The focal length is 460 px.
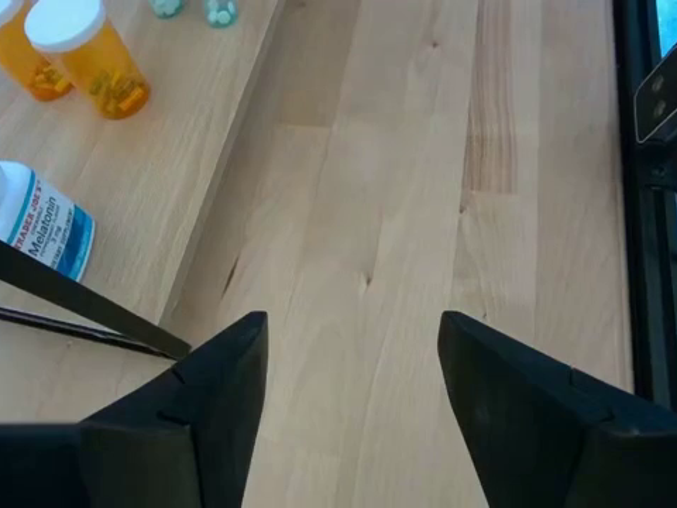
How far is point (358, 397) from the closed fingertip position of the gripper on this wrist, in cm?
15.9

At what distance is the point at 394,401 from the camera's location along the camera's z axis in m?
0.254

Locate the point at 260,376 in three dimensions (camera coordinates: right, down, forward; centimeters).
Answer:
(-1.7, 2.6, 9.5)

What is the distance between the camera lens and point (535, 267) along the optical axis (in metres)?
0.280

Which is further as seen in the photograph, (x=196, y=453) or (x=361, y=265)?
(x=361, y=265)

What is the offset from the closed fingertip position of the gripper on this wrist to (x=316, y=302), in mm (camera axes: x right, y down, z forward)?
(-17, 10, 172)

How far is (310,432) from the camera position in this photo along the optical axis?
0.822ft

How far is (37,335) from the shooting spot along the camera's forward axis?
287mm

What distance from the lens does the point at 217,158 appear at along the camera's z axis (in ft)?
0.902

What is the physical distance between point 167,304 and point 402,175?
173 millimetres

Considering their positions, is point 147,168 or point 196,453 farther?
point 147,168

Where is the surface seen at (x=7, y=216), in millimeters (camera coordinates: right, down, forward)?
(-151, -17, 198)

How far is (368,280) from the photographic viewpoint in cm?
28.5

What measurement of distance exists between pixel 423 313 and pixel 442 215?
67 millimetres

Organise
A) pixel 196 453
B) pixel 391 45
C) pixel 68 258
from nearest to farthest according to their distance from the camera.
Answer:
1. pixel 196 453
2. pixel 68 258
3. pixel 391 45

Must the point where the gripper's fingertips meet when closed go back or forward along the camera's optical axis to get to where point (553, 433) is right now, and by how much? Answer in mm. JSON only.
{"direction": "back", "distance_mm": 45}

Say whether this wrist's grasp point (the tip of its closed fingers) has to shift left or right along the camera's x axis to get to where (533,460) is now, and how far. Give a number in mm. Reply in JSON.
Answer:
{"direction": "right", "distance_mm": 26}

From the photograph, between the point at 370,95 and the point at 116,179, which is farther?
the point at 370,95

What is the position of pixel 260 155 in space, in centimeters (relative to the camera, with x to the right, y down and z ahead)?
(-5.7, -7.1, 33.0)

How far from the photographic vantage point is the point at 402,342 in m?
0.267

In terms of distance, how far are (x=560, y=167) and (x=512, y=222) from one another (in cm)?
5.3

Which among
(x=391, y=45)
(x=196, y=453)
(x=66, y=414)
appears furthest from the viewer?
(x=391, y=45)

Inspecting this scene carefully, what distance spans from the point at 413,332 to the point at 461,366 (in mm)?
179

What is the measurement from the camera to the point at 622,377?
0.251 metres

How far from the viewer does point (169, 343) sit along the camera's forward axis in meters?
0.246

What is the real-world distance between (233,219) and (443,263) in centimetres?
14.2

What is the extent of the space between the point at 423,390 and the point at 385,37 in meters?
0.272
